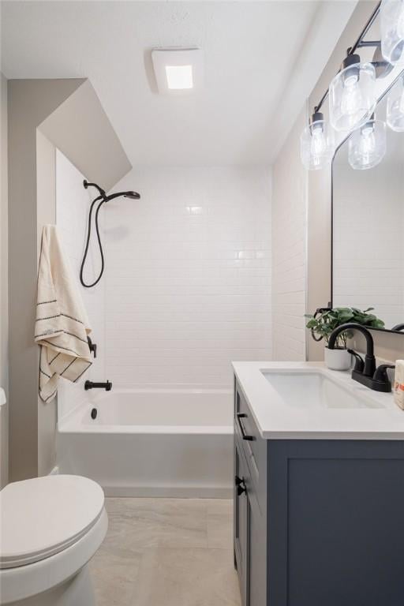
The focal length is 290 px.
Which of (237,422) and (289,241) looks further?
(289,241)

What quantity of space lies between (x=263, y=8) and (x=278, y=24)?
0.10 metres

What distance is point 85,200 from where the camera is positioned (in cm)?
231

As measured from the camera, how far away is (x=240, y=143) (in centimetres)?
228

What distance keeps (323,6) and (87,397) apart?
8.75 feet

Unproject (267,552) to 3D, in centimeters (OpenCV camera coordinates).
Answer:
(14, 51, 60)

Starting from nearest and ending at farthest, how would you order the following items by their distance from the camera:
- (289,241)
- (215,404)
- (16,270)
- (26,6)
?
(26,6), (16,270), (289,241), (215,404)

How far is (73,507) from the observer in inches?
39.9

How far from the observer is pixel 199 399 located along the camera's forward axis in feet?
8.36

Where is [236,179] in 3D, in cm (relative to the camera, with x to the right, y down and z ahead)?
(31, -113, 268)

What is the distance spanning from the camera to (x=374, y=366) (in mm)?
996

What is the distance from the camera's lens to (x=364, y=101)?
0.98 metres

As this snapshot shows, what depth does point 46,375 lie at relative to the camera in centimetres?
166

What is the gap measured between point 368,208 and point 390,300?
38cm

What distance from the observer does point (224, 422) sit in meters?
2.50

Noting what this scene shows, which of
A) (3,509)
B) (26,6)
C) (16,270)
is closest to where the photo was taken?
(3,509)

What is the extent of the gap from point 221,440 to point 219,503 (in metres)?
0.37

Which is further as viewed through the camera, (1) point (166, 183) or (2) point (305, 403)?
(1) point (166, 183)

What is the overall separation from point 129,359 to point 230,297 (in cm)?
109

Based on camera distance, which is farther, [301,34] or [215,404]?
[215,404]

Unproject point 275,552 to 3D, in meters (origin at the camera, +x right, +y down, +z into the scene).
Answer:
(0.15, 0.51, 0.60)

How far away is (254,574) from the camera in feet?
2.64

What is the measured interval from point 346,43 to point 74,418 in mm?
2548
